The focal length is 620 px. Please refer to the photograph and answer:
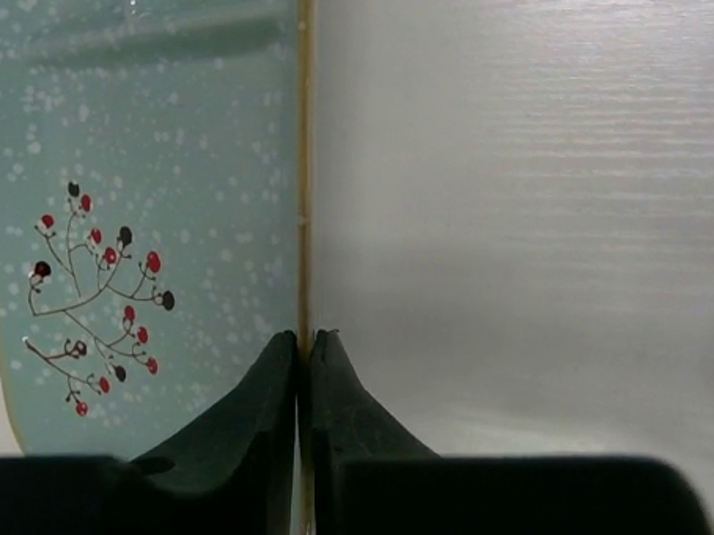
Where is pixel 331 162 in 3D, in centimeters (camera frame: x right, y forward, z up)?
(-0.7, 17.7, 3.0)

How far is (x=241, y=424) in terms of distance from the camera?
0.299 feet

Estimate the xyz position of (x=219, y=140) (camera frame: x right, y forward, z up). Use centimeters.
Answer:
(-3.8, 17.0, 3.5)

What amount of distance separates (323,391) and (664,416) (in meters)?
0.11

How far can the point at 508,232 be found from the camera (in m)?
0.17

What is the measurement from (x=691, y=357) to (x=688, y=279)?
21 millimetres

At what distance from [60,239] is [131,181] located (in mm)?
32

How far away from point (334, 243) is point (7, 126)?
0.350ft

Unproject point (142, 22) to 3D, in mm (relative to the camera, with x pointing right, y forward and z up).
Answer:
(-59, 167, 67)

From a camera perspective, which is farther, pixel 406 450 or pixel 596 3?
pixel 596 3

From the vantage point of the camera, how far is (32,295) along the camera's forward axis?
0.19 meters

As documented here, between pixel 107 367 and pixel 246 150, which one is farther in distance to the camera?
pixel 107 367

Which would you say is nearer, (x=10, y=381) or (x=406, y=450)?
(x=406, y=450)

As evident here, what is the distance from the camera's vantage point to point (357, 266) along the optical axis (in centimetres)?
18.2

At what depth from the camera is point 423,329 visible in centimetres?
18.1

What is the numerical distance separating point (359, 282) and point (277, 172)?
4.0 cm

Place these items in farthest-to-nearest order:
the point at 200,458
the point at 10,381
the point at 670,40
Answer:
the point at 10,381, the point at 670,40, the point at 200,458

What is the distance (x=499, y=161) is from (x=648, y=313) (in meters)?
0.06

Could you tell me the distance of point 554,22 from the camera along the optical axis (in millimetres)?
159

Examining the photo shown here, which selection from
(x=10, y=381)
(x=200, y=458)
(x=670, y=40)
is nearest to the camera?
(x=200, y=458)

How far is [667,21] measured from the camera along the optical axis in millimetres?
154

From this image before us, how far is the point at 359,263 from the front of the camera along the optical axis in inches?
7.14

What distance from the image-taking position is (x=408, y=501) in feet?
0.11
